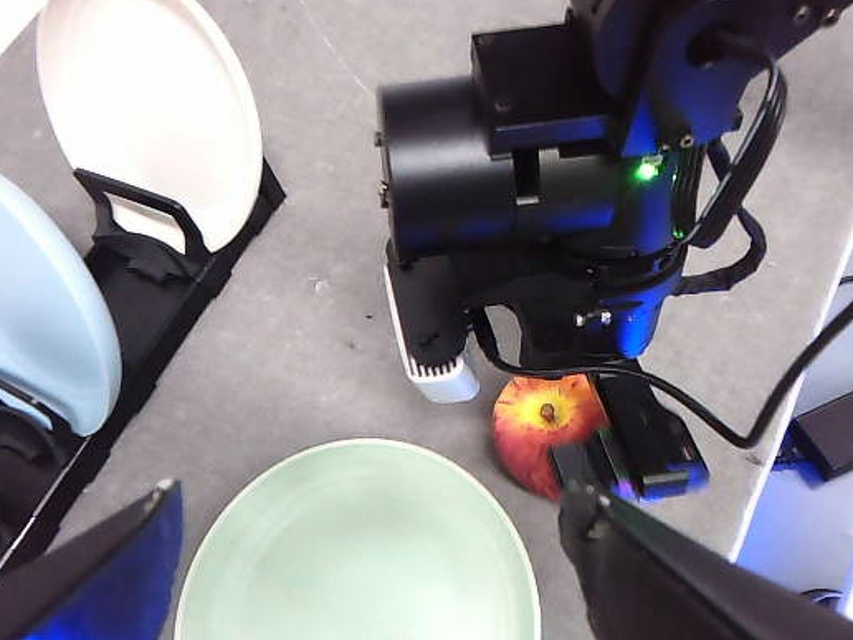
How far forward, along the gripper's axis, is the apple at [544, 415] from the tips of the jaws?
23.1cm more.
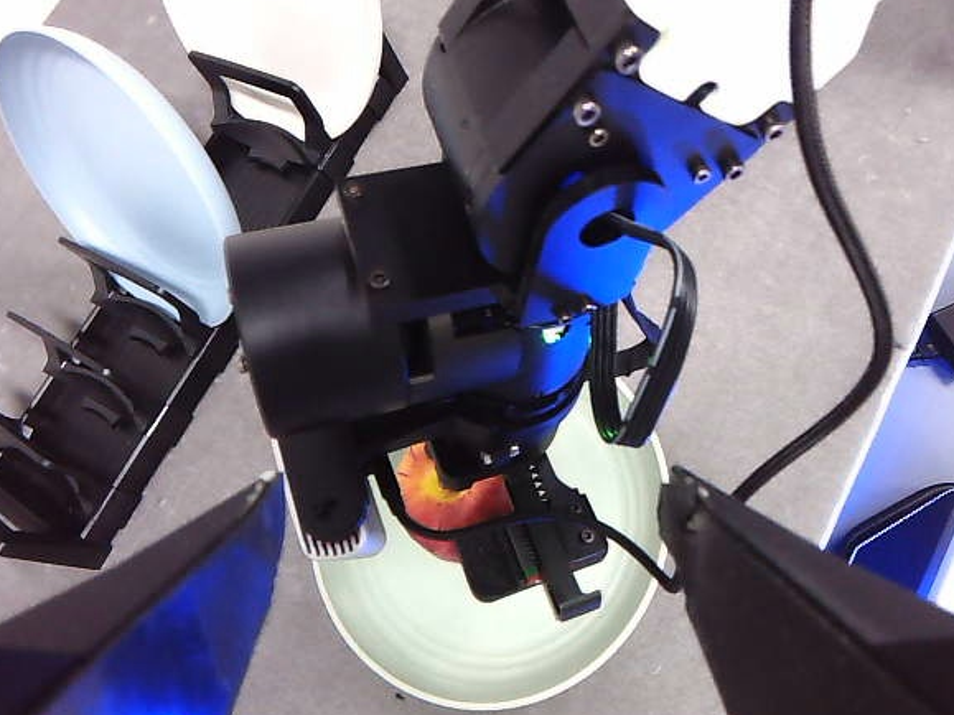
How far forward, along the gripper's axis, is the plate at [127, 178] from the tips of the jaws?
37.6cm more.
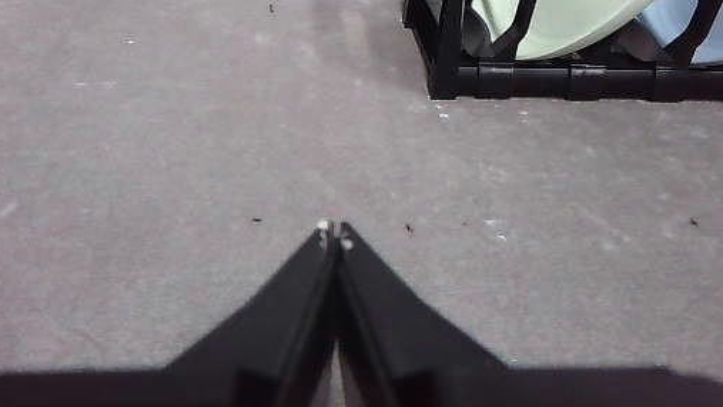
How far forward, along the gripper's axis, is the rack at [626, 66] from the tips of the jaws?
29.2cm more.
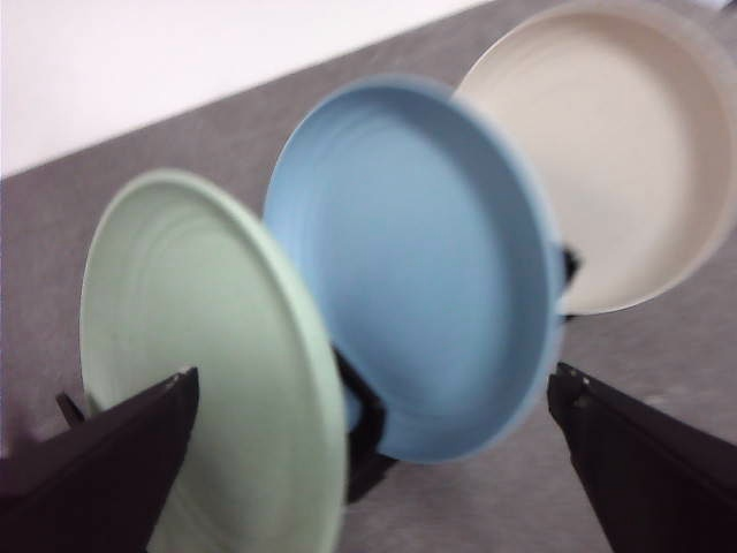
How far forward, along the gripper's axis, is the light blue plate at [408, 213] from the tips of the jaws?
16.6cm more.
